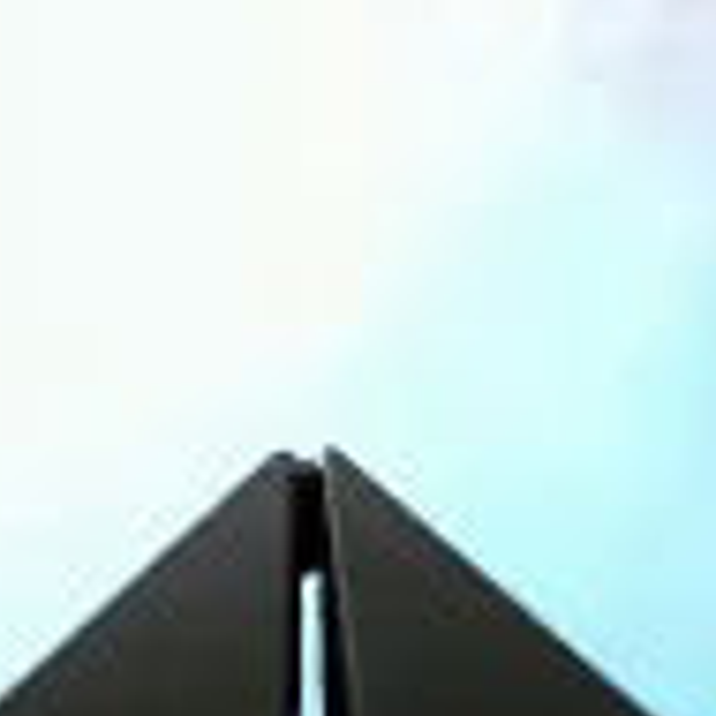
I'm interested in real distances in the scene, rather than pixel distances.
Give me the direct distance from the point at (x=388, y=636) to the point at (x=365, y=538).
1.9 centimetres

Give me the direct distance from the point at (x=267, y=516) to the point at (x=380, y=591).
1.9 centimetres

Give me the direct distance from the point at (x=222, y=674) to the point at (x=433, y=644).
1.6 centimetres

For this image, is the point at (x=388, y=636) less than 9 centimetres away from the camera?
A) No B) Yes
A) No

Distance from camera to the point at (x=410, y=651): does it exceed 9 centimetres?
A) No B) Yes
B) Yes

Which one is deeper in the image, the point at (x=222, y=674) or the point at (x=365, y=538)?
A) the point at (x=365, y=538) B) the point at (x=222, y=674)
A) the point at (x=365, y=538)

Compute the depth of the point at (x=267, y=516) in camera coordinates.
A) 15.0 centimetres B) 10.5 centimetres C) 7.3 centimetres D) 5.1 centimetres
A) 15.0 centimetres

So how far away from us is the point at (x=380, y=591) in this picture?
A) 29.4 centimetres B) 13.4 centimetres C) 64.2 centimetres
B) 13.4 centimetres

